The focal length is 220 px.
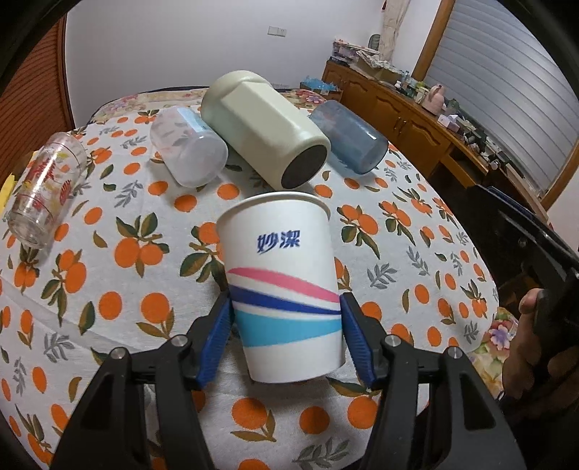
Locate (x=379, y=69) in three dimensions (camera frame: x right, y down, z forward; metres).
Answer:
(0.708, -1.332, 1.244)

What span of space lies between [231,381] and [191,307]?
5.4cm

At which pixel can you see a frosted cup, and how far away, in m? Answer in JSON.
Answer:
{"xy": [188, 148], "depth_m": 0.158}

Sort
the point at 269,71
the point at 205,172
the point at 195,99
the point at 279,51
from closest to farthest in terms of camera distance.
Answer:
the point at 205,172
the point at 195,99
the point at 279,51
the point at 269,71

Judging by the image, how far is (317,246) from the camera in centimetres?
10.1

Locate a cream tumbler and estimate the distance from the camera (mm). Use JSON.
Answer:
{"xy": [264, 127], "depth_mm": 169}

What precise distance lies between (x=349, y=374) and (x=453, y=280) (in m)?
0.18

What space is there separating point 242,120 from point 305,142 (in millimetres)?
64

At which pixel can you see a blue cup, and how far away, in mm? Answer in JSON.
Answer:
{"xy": [347, 139], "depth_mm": 246}

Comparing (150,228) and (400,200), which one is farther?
(400,200)

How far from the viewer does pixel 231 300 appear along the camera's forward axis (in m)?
0.10

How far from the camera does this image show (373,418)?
11.0 centimetres

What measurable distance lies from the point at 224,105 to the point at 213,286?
167 millimetres

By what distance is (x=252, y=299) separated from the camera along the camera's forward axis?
0.09m

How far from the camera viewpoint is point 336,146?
0.26m

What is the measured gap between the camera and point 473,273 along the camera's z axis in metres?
0.23

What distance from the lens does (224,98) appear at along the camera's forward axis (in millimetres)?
181

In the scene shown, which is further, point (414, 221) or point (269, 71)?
point (269, 71)

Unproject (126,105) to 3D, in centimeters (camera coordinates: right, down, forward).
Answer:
(-82.2, -68.5, 74.2)

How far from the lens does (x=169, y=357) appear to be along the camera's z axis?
61mm

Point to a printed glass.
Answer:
[43,188]

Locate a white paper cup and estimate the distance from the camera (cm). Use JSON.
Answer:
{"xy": [280, 282], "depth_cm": 9.1}
